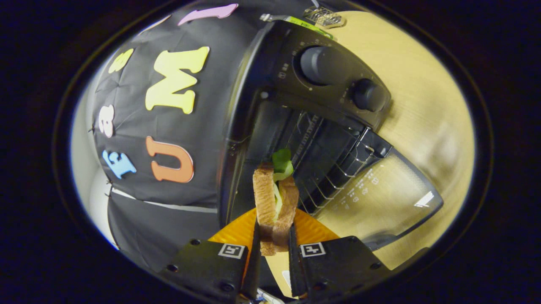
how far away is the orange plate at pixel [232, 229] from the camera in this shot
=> 90 millimeters
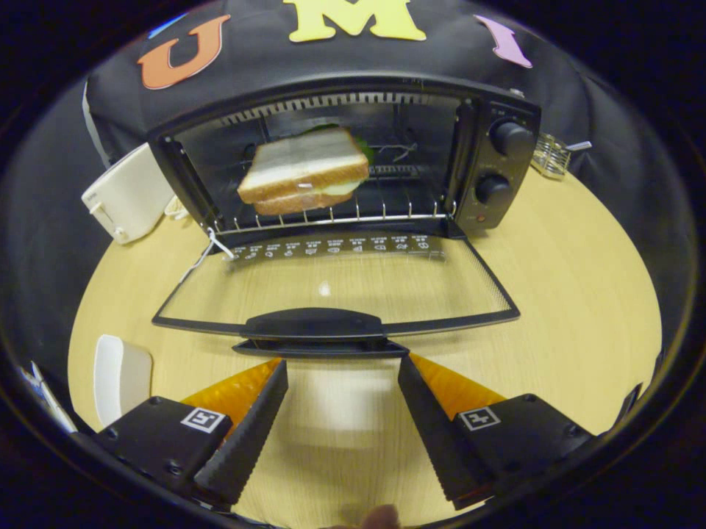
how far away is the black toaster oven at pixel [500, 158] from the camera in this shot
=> 157 millimeters
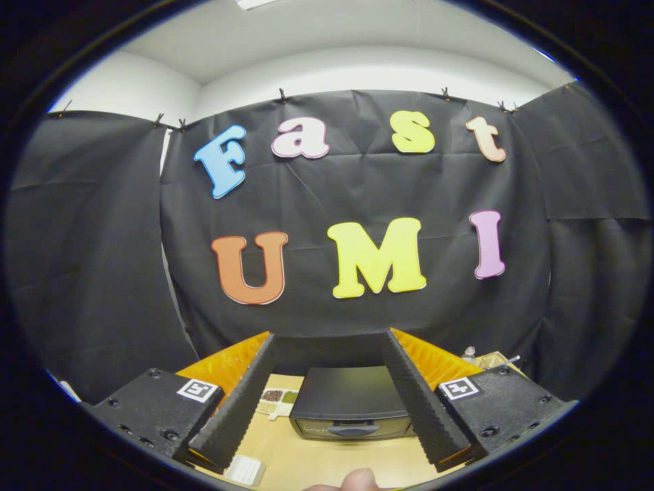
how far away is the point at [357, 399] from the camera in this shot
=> 396 millimeters
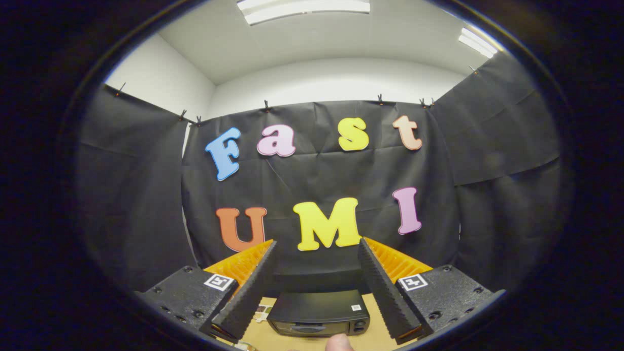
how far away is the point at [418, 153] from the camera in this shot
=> 1051 millimeters
